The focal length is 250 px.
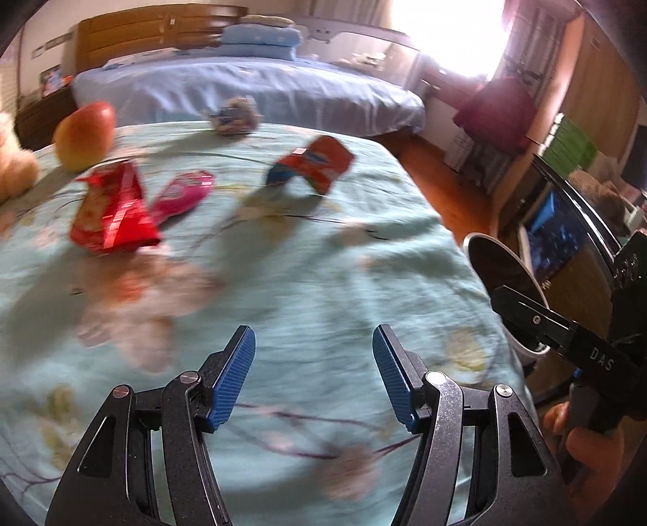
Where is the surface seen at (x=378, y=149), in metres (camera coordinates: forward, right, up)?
(0.353, 0.105, 0.184)

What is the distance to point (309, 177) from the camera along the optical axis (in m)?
0.21

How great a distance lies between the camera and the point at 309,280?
16.4 centimetres

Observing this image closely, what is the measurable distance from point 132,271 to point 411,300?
19.8cm

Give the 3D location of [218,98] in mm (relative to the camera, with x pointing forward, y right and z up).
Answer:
(385, -183, 329)

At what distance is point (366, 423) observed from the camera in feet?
0.36

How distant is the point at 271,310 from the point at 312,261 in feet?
0.16

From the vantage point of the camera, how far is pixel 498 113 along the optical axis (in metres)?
1.25

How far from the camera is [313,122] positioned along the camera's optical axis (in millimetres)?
636

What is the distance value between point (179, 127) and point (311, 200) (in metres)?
0.24

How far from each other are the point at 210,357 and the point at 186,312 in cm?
5.5

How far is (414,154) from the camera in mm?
1847

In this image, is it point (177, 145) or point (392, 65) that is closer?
point (177, 145)

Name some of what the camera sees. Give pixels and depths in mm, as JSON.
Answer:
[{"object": "teal quilt", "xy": [316, 283], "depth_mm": 164}]

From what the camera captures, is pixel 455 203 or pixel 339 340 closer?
pixel 339 340

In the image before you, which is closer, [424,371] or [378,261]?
[424,371]

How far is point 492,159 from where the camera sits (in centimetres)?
166.2

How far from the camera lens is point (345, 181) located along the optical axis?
26.0 centimetres
